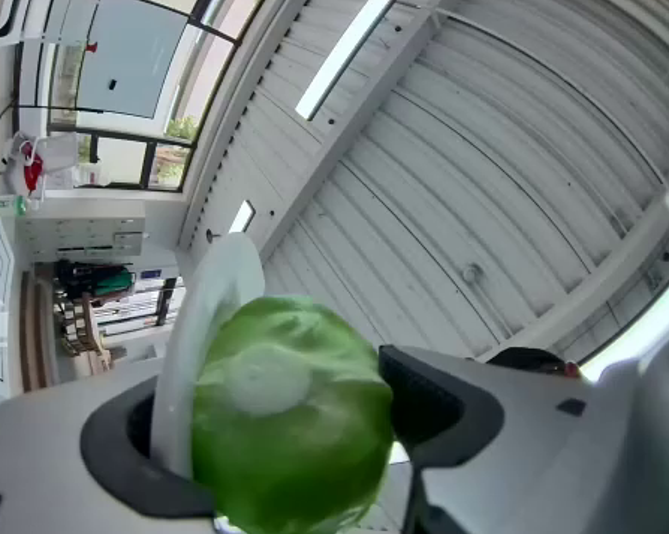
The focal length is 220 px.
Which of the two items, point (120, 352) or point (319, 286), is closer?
point (319, 286)

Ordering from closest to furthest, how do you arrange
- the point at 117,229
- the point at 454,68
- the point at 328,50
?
1. the point at 454,68
2. the point at 328,50
3. the point at 117,229

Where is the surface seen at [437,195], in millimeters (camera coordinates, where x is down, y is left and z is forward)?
(-474, -717, 1468)

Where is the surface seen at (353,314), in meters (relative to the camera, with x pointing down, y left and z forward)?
(0.417, -0.173, 1.978)

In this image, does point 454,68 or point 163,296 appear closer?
point 454,68

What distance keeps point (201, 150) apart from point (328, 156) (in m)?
2.34

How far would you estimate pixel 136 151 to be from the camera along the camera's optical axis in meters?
2.21

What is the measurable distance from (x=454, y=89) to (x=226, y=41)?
9.120 ft

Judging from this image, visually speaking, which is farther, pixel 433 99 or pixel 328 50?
pixel 328 50

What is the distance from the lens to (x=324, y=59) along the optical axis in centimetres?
172.0

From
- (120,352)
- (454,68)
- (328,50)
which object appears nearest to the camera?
(454,68)

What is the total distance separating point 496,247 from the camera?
4.326 ft

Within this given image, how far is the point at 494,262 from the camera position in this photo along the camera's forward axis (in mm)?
1335

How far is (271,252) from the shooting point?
2450 millimetres

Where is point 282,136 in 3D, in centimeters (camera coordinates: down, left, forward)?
(-142.6, 53.7, 217.1)

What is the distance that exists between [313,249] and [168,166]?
2877 mm

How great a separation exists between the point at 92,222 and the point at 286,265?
274.5 centimetres

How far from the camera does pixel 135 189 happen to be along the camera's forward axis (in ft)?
8.50

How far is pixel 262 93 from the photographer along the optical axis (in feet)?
7.41

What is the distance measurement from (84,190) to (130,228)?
3.114 feet

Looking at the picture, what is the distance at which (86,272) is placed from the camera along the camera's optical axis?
89.42 inches

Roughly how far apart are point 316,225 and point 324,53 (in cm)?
179.7

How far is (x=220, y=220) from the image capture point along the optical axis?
3.12 m
